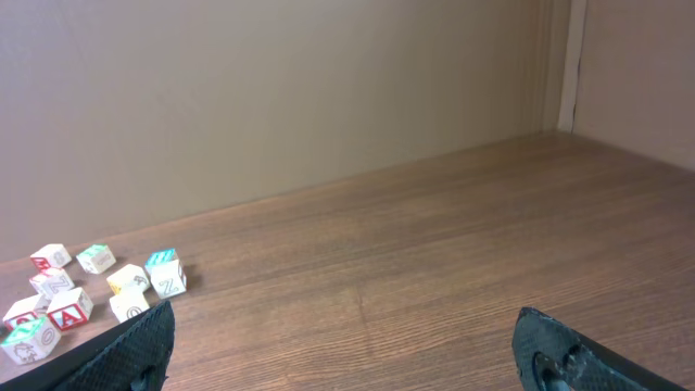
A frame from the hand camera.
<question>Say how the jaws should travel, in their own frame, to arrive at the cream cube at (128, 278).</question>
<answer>Using the gripper's own axes, the move from the fingertips to the cream cube at (128, 278) is 25.9 centimeters to the left, 19.4 centimeters down and 26.4 centimeters forward.</answer>
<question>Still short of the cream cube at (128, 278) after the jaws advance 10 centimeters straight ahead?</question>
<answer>Yep</answer>
